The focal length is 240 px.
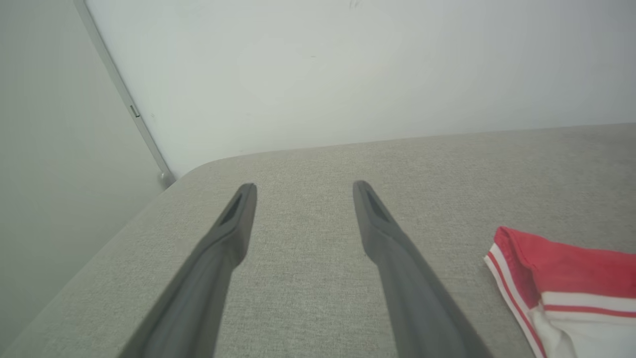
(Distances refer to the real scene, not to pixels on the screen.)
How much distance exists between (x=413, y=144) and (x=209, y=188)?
0.372 m

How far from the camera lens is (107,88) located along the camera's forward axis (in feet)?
2.183

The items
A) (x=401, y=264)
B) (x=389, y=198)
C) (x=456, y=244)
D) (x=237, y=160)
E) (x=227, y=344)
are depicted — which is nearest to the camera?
(x=401, y=264)

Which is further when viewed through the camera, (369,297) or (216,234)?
(369,297)

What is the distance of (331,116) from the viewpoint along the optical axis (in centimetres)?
66.4

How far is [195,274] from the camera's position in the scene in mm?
68

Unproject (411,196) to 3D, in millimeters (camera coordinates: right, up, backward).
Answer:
(115, -31, -303)

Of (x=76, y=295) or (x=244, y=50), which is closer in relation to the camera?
(x=76, y=295)

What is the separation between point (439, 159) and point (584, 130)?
27.3cm

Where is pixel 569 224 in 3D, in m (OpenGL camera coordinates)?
(0.244, -0.051, -0.226)

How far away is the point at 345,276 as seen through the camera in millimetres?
224

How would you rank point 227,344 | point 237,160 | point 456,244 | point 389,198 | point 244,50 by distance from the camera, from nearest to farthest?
point 227,344
point 456,244
point 389,198
point 237,160
point 244,50

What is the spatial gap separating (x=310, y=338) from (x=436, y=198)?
20.6 centimetres

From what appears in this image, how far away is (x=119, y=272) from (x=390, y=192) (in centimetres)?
34.9

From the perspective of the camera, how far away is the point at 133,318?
0.223 m

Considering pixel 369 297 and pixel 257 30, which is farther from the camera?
pixel 257 30

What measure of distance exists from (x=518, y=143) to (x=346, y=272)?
360 millimetres

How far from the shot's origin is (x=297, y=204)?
32.7cm

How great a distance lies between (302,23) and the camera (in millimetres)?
561

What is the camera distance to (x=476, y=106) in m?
0.593

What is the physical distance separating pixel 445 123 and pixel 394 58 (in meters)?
0.214

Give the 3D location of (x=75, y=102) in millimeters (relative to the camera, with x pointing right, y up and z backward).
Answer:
(-624, 178, -590)

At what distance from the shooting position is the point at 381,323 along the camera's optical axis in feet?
0.612
